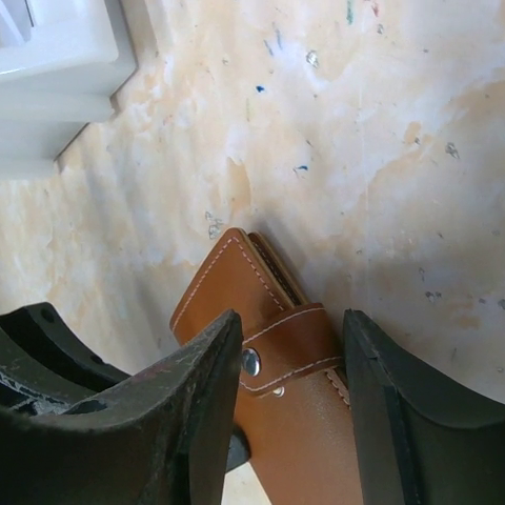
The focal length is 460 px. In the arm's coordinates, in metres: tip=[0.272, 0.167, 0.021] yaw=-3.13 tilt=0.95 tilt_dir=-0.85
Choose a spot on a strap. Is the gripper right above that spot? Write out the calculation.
Strap: pixel (296, 344)
Spot straight below the gripper: (298, 316)
Error right in the picture ≈ 0.001 m
Error up in the picture ≈ -0.009 m
Picture right, in the arm's axes = (cos(yaw), sin(yaw)) = (cos(-3.13), sin(-3.13)) = (-1.000, -0.012)
Picture up, in the arm's axes = (-sin(yaw), cos(yaw)) = (0.012, -1.000)
Move = error right * picture right + error up * picture up = 0.001 * (-1.000, -0.012) + (-0.009) * (0.012, -1.000) = (-0.001, 0.009) m
Target = tip + move = (0.272, 0.167) + (-0.001, 0.009) = (0.271, 0.176) m
Distance to move = sqrt((-0.001)^2 + 0.009^2) = 0.009 m
Lined up (within 0.02 m)? 0.009 < 0.02, so yes
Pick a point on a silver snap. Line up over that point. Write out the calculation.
Silver snap: pixel (249, 355)
Spot straight below the gripper: (298, 316)
Error right in the picture ≈ -0.016 m
Error up in the picture ≈ -0.016 m
Picture right, in the arm's axes = (cos(yaw), sin(yaw)) = (cos(-3.13), sin(-3.13)) = (-1.000, -0.012)
Picture up, in the arm's axes = (-sin(yaw), cos(yaw)) = (0.012, -1.000)
Move = error right * picture right + error up * picture up = -0.016 * (-1.000, -0.012) + (-0.016) * (0.012, -1.000) = (0.016, 0.016) m
Target = tip + move = (0.272, 0.167) + (0.016, 0.016) = (0.288, 0.183) m
Distance to move = sqrt(0.016^2 + 0.016^2) = 0.023 m
Lined up before the move (within 0.02 m)? 0.023 >= 0.02, so no
